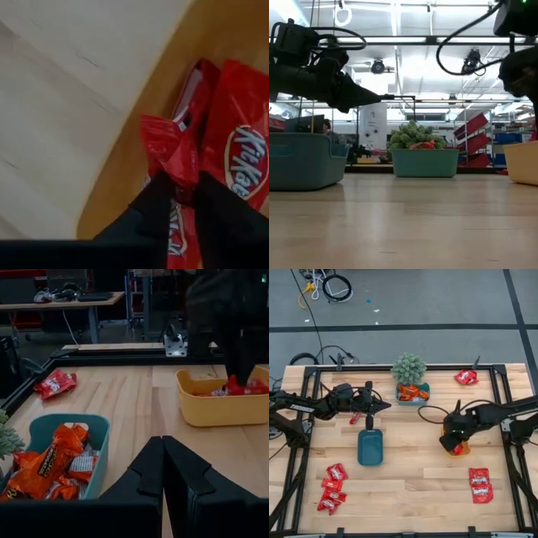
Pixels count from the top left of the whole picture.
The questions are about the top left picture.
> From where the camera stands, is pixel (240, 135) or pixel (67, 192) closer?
Pixel (240, 135).
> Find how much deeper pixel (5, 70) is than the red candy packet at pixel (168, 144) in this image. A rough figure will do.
83 millimeters.
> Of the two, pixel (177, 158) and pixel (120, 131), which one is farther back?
Pixel (120, 131).
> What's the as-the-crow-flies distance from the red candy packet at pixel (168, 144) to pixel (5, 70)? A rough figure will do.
141 millimeters.
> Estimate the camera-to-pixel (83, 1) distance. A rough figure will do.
162 millimeters.
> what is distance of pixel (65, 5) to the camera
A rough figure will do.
166 millimeters.
